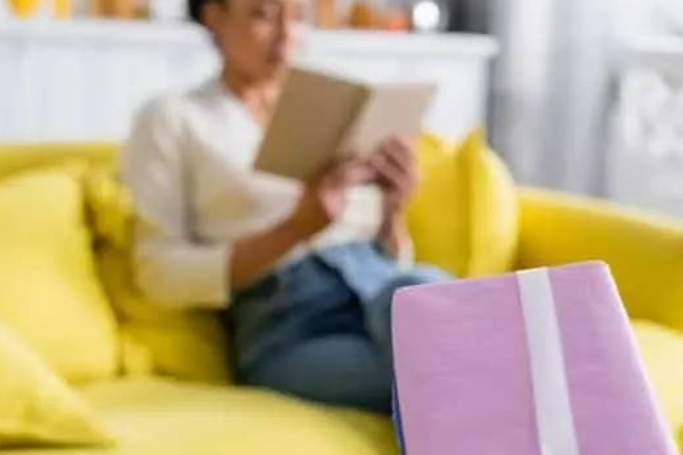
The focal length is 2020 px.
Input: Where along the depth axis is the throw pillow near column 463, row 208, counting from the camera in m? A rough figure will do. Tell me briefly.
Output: 3.7 m, roughly.
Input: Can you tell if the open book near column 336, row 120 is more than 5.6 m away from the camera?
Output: No
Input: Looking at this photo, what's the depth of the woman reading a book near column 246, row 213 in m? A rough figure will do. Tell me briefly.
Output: Looks like 3.4 m.
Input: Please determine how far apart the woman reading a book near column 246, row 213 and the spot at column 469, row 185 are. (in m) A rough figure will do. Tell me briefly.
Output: Somewhere around 0.4 m.
